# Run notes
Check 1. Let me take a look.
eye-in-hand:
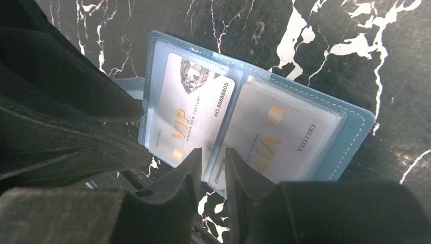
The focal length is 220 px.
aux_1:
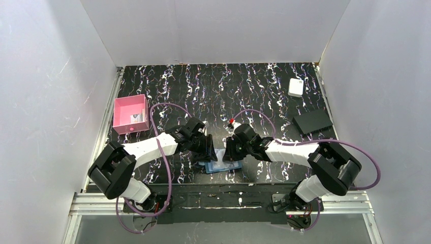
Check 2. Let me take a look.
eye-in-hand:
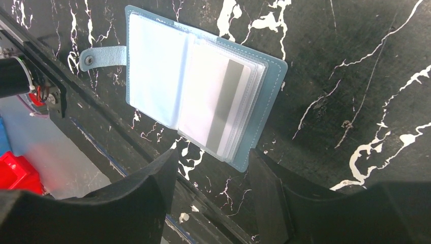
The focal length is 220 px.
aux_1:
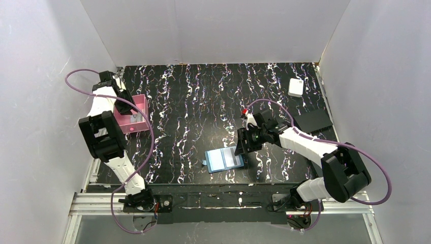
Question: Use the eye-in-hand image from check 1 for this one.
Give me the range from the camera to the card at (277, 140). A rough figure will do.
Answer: Close to 0.14 m.

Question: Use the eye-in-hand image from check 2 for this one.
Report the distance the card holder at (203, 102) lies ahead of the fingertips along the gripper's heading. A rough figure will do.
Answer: Approx. 0.06 m.

